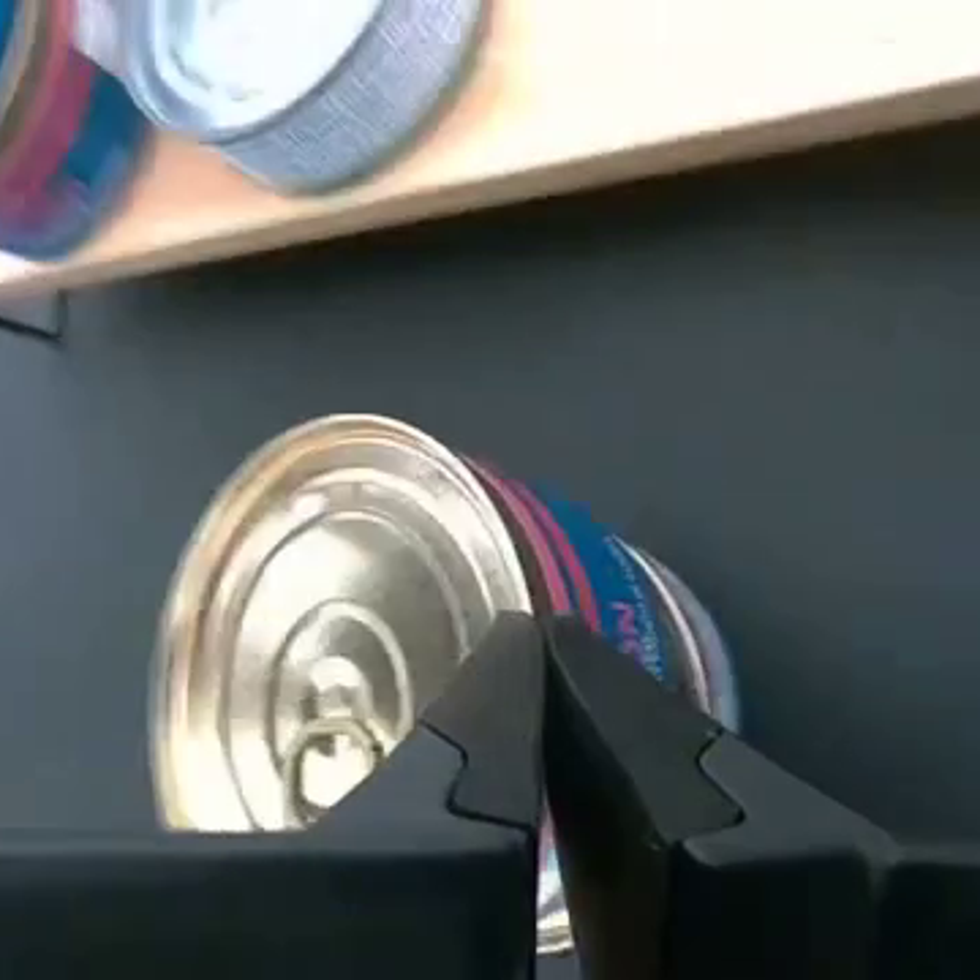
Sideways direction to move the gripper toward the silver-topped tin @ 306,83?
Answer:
left
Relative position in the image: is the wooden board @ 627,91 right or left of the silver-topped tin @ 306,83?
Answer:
right
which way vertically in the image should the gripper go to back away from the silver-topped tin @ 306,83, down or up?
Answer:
down
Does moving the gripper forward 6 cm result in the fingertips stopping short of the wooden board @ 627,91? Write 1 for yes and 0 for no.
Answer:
1
